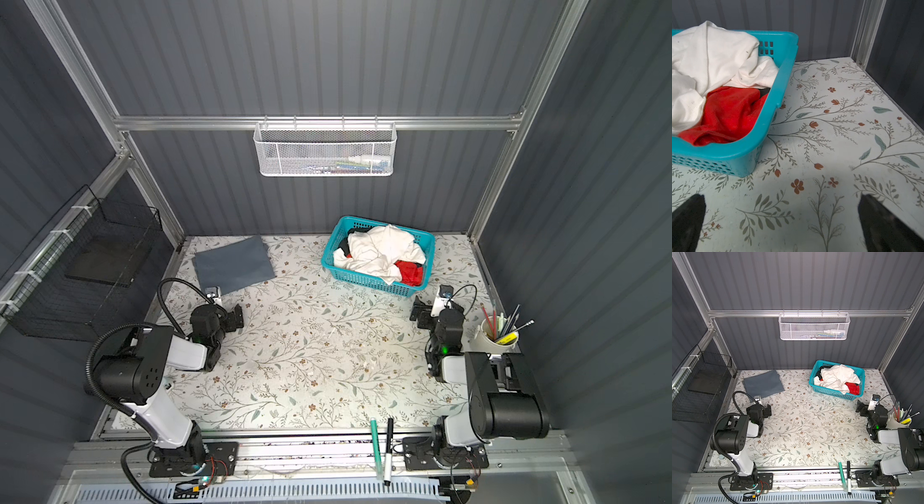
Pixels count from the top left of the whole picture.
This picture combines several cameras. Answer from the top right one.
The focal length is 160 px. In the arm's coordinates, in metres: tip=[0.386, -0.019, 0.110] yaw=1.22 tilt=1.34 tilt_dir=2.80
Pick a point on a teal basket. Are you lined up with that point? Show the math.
Teal basket: pixel (711, 150)
Going straight down, the gripper lands at: (784, 247)
Offset right in the picture ≈ -0.052 m
Offset up in the picture ≈ 0.033 m
Picture right, in the arm's axes = (cos(yaw), sin(yaw)) = (cos(1.22), sin(1.22)) = (0.344, 0.939)
Picture up, in the arm's axes = (-sin(yaw), cos(yaw)) = (-0.939, 0.344)
Move = offset right × picture right + offset up × picture up = -0.052 × (0.344, 0.939) + 0.033 × (-0.939, 0.344) = (-0.049, -0.037) m
Goal = tip + move = (0.386, -0.019) + (-0.049, -0.037) = (0.337, -0.056) m
Distance to move = √((-0.049)² + (-0.037)²) = 0.061 m
Lined up (within 0.02 m)? 0.061 ≥ 0.02, so no
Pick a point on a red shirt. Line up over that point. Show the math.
Red shirt: pixel (731, 113)
Going straight down, the gripper lands at: (784, 247)
Offset right in the picture ≈ -0.058 m
Offset up in the picture ≈ 0.098 m
Picture right, in the arm's axes = (cos(yaw), sin(yaw)) = (cos(1.22), sin(1.22)) = (0.344, 0.939)
Picture up, in the arm's axes = (-sin(yaw), cos(yaw)) = (-0.939, 0.344)
Move = offset right × picture right + offset up × picture up = -0.058 × (0.344, 0.939) + 0.098 × (-0.939, 0.344) = (-0.112, -0.021) m
Goal = tip + move = (0.386, -0.019) + (-0.112, -0.021) = (0.274, -0.040) m
Distance to move = √((-0.112)² + (-0.021)²) = 0.114 m
Lined up already (within 0.02 m)? 0.114 ≥ 0.02, so no
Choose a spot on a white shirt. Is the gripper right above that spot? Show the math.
White shirt: pixel (674, 72)
Going straight down, the gripper lands at: (784, 247)
Offset right in the picture ≈ -0.160 m
Offset up in the picture ≈ 0.180 m
Picture right, in the arm's axes = (cos(yaw), sin(yaw)) = (cos(1.22), sin(1.22)) = (0.344, 0.939)
Picture up, in the arm's axes = (-sin(yaw), cos(yaw)) = (-0.939, 0.344)
Move = offset right × picture right + offset up × picture up = -0.160 × (0.344, 0.939) + 0.180 × (-0.939, 0.344) = (-0.224, -0.088) m
Goal = tip + move = (0.386, -0.019) + (-0.224, -0.088) = (0.162, -0.107) m
Distance to move = √((-0.224)² + (-0.088)²) = 0.241 m
Lined up (within 0.02 m)? 0.241 ≥ 0.02, so no
